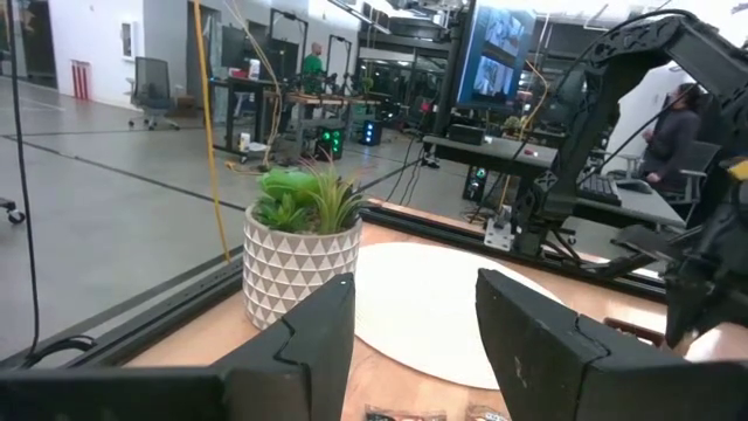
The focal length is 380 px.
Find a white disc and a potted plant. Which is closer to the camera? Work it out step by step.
White disc: at (416, 321), depth ≈ 49.0 cm
Potted plant: at (302, 226), depth ≈ 40.6 cm
Compare the depths: 40.6 < 49.0
Answer: potted plant
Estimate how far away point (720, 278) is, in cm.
36.1
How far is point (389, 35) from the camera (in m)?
5.197
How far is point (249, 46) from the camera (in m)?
4.509
